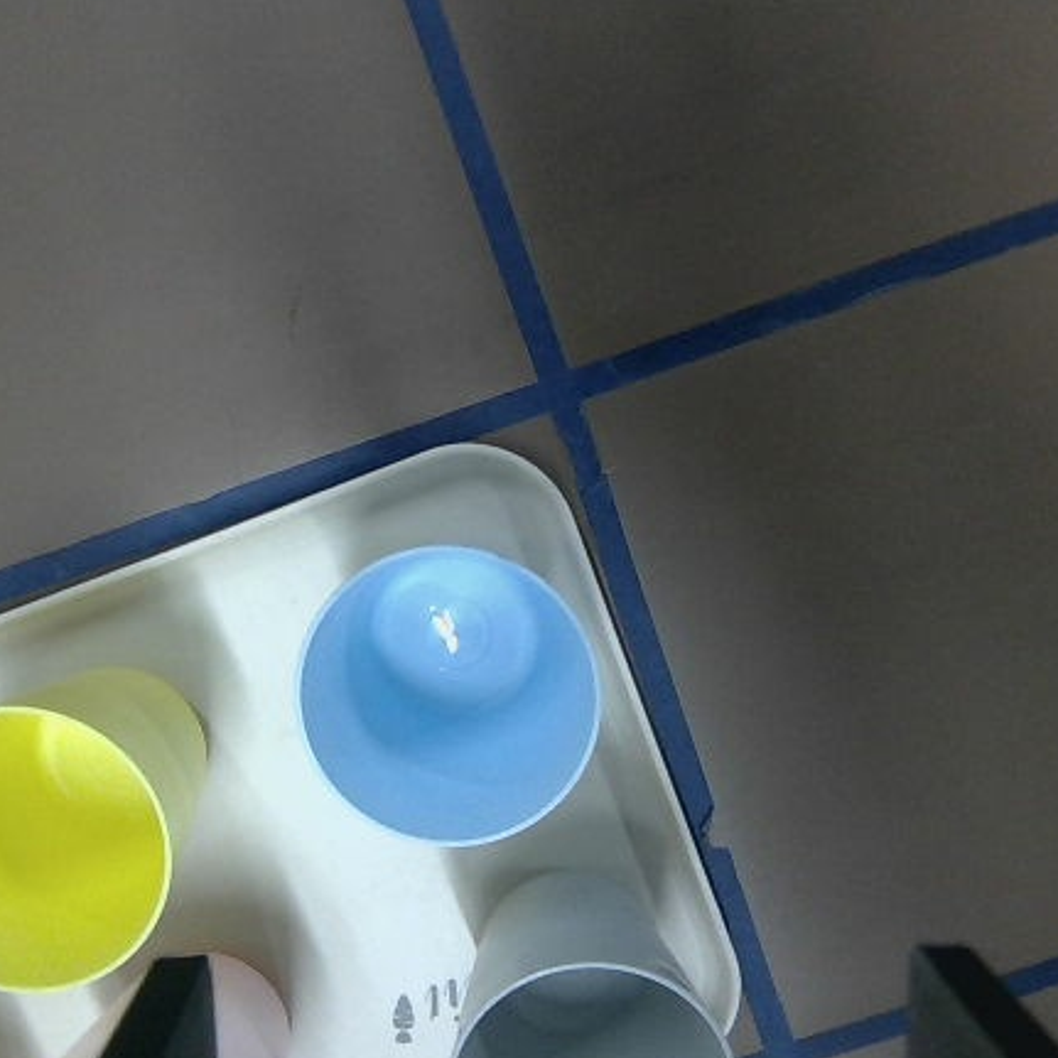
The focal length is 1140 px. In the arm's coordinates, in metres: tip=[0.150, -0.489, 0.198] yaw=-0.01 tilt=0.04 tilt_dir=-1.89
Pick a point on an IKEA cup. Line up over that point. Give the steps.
IKEA cup: at (447, 693)
Where the gripper would land: (514, 670)
Gap right in the image ≈ -0.021 m
Gap up in the image ≈ -0.008 m
Image right, in the arm's axes = (cos(yaw), sin(yaw)) = (cos(-0.01), sin(-0.01)) = (1.000, -0.010)
Image up, in the arm's axes = (-sin(yaw), cos(yaw)) = (0.010, 1.000)
Move = gap right × image right + gap up × image up = -0.021 × (1.000, -0.010) + (-0.008) × (0.010, 1.000) = (-0.021, -0.008) m
Target = tip + move = (0.150, -0.489) + (-0.021, -0.008) = (0.129, -0.497) m
Length of the move = √((-0.021)² + (-0.008)²) = 0.022 m
Already lined up (within 0.02 m)? 0.022 ≥ 0.02, so no
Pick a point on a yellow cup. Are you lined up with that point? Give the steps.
Yellow cup: at (18, 828)
Where the gripper would land: (514, 670)
Gap right in the image ≈ -0.144 m
Gap up in the image ≈ -0.039 m
Image right, in the arm's axes = (cos(yaw), sin(yaw)) = (cos(-0.01), sin(-0.01)) = (1.000, -0.010)
Image up, in the arm's axes = (-sin(yaw), cos(yaw)) = (0.010, 1.000)
Move = gap right × image right + gap up × image up = -0.144 × (1.000, -0.010) + (-0.039) × (0.010, 1.000) = (-0.144, -0.038) m
Target = tip + move = (0.150, -0.489) + (-0.144, -0.038) = (0.006, -0.527) m
Length of the move = √((-0.144)² + (-0.038)²) = 0.149 m
Lined up (within 0.02 m)? 0.149 ≥ 0.02, so no
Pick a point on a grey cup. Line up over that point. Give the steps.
Grey cup: at (587, 1056)
Where the gripper would land: (514, 670)
Gap right in the image ≈ 0.021 m
Gap up in the image ≈ -0.118 m
Image right, in the arm's axes = (cos(yaw), sin(yaw)) = (cos(-0.01), sin(-0.01)) = (1.000, -0.010)
Image up, in the arm's axes = (-sin(yaw), cos(yaw)) = (0.010, 1.000)
Move = gap right × image right + gap up × image up = 0.021 × (1.000, -0.010) + (-0.118) × (0.010, 1.000) = (0.020, -0.118) m
Target = tip + move = (0.150, -0.489) + (0.020, -0.118) = (0.170, -0.607) m
Length of the move = √(0.020² + (-0.118)²) = 0.120 m
Already lined up (within 0.02 m)? 0.120 ≥ 0.02, so no
